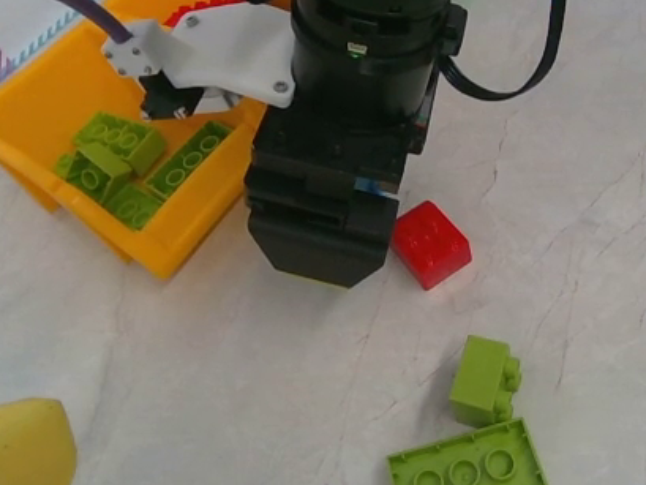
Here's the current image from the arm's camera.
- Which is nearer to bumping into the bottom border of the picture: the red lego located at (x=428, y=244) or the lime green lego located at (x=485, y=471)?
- The lime green lego.
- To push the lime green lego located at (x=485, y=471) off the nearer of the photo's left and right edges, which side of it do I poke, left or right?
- Left.
